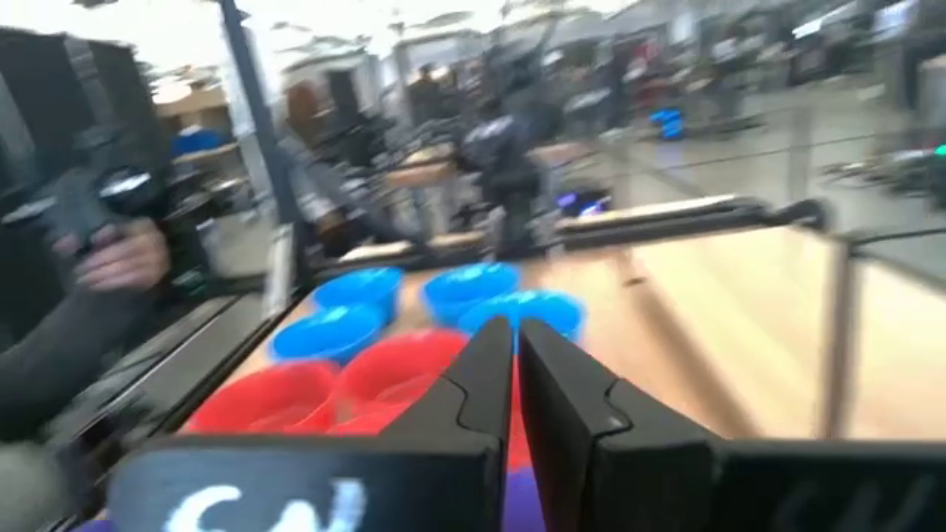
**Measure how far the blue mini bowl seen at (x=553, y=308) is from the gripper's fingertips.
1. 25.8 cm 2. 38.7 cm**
2. 38.7 cm

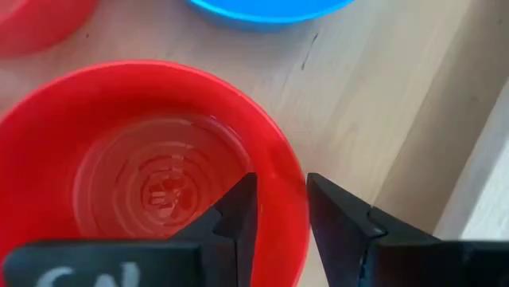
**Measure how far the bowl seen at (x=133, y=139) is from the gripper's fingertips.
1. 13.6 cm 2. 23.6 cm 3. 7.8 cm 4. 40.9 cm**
3. 7.8 cm

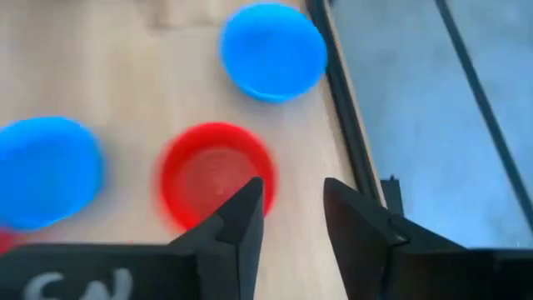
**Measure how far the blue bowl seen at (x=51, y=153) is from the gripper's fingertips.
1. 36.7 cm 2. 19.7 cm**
1. 36.7 cm

